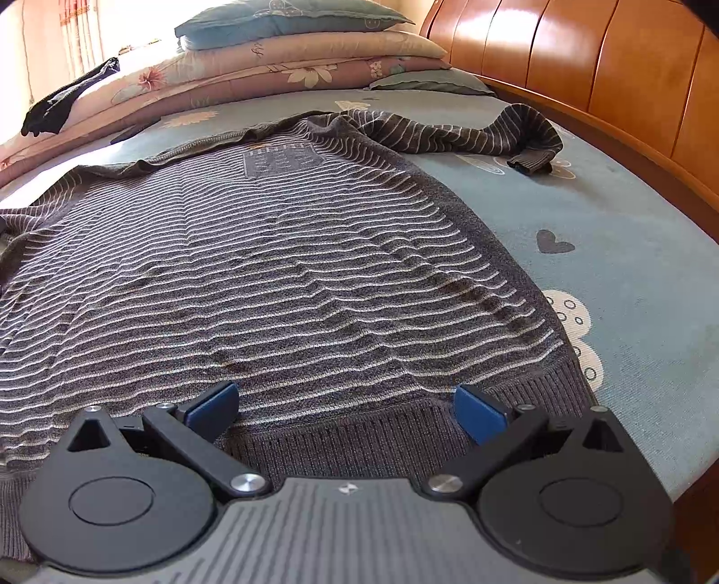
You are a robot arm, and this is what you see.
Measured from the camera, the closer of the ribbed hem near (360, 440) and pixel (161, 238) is the ribbed hem near (360, 440).
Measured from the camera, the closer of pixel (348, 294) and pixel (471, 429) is pixel (471, 429).
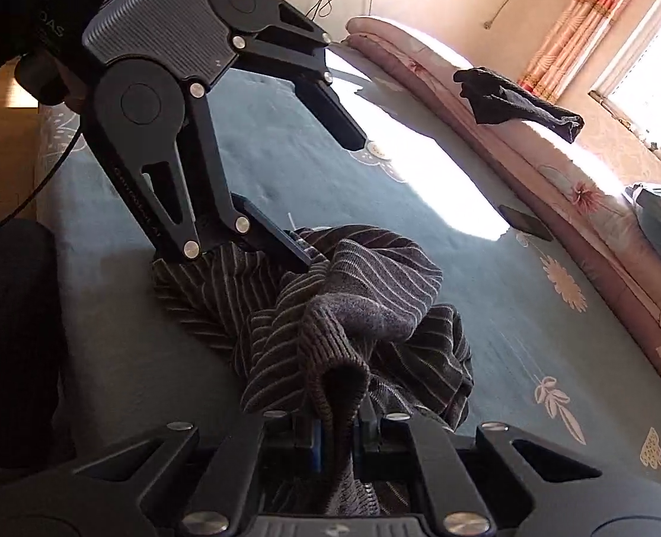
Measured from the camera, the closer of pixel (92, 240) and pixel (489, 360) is pixel (92, 240).
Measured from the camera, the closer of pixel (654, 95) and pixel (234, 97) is pixel (234, 97).
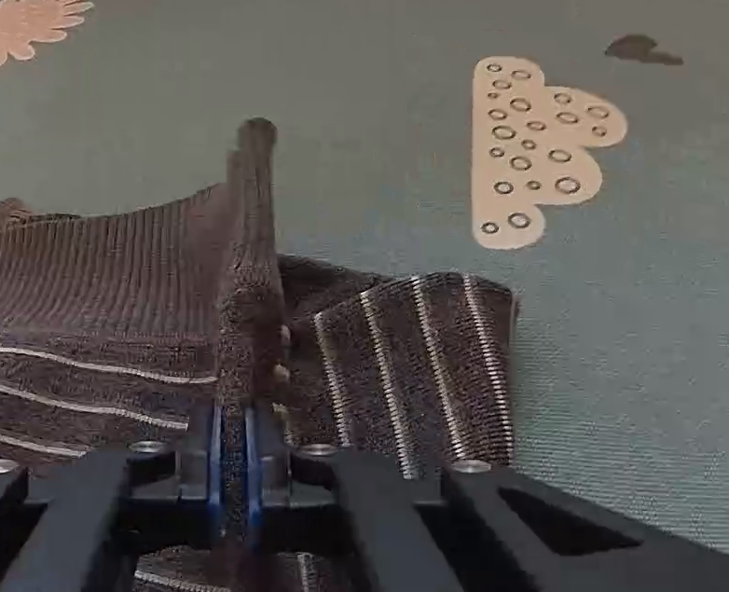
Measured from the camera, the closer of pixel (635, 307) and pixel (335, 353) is pixel (335, 353).
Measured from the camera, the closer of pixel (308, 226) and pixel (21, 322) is pixel (21, 322).
